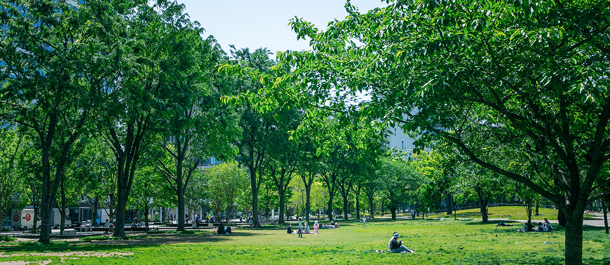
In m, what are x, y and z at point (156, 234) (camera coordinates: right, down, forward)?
(-11.40, 7.84, 34.25)

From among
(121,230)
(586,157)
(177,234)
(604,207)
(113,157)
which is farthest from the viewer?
(113,157)

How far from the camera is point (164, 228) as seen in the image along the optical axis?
5094 centimetres

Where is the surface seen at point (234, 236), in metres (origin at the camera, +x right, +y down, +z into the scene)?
(-4.88, 7.17, 30.88)

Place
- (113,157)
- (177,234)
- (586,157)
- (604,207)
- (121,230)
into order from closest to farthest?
1. (586,157)
2. (604,207)
3. (121,230)
4. (177,234)
5. (113,157)

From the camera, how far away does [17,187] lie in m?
32.7

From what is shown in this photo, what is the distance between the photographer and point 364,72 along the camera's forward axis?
9.56 m

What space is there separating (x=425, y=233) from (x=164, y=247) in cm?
1767

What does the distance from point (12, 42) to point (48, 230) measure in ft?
32.5

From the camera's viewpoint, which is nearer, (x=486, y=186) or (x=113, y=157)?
(x=486, y=186)

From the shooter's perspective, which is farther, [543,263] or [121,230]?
[121,230]

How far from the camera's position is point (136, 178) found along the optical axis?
138ft

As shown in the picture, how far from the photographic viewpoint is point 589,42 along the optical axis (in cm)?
801

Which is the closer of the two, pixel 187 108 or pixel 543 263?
pixel 543 263

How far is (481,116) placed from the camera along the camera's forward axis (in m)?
13.3

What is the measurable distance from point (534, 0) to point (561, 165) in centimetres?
635

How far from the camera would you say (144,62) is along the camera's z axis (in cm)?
2397

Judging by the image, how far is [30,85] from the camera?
2062 centimetres

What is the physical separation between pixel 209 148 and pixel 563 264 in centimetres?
2345

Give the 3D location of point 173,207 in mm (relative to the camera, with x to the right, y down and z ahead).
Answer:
(-17013, 9670, 57438)

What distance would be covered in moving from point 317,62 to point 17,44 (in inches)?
720

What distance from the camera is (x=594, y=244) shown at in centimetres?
1830

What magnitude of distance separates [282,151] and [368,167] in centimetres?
1484
